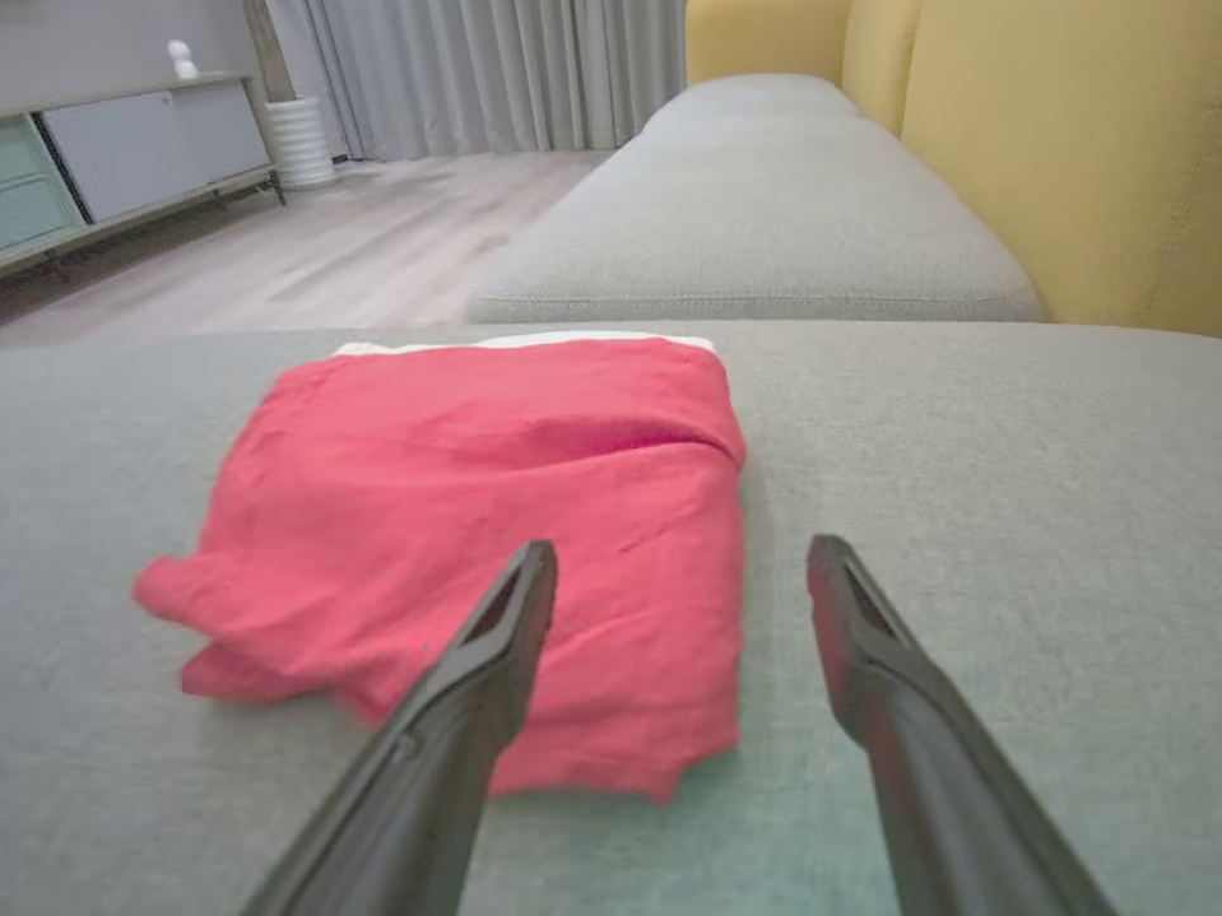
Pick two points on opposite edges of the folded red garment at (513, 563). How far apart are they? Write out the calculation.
Actual size: about 16.6 cm
Opposite edges: (190, 554), (741, 570)
Size in the image = sqrt((741 - 190)^2 + (570 - 554)^2) = 551 px
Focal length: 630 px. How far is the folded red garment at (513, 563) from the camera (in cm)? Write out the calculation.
Distance from the camera = focal length * actual size / size in the image = 630 * 16.6 / 551 = 19.0 cm
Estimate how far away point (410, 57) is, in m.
3.23
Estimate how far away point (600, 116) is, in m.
3.28
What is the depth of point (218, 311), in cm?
164.3
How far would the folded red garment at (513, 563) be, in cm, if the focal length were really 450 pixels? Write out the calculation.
Distance from the camera = focal length * actual size / size in the image = 450 * 16.6 / 551 = 13.6 cm
